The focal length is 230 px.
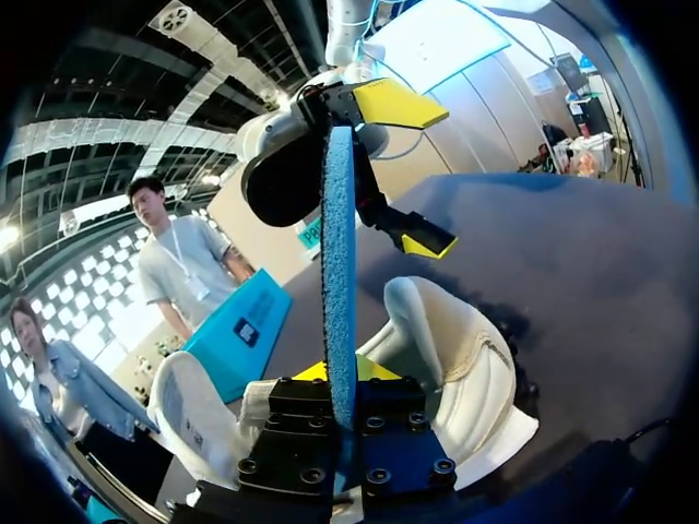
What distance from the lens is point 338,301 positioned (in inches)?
2.39

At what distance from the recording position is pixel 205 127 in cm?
401.4

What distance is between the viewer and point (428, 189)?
682 millimetres

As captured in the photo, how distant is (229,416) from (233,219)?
2.680 metres

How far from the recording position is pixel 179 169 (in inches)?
187.63

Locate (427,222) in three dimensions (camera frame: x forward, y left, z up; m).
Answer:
(0.163, -0.060, 0.034)

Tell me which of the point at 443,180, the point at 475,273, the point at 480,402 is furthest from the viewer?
the point at 443,180

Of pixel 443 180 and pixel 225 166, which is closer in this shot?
pixel 443 180

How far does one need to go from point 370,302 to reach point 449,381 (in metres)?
0.287

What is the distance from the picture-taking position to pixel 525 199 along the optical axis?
0.869ft

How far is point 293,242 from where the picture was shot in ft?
8.011

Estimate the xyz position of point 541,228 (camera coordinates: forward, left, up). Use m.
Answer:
(0.202, -0.231, 0.046)

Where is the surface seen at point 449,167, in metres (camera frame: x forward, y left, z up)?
(1.839, -0.934, 0.919)

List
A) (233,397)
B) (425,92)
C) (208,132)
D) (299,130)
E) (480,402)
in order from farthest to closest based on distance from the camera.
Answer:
(208,132), (425,92), (233,397), (299,130), (480,402)

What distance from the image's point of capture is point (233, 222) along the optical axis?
239.7 centimetres

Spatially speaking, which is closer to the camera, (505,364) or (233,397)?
(505,364)

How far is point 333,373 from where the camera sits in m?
0.065

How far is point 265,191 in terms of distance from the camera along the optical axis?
16.9cm

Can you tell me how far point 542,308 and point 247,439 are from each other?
232mm

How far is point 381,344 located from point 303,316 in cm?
42.6

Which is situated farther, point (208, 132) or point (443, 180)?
point (208, 132)

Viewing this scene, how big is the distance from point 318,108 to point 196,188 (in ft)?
25.695

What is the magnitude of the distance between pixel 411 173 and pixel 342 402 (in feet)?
6.856
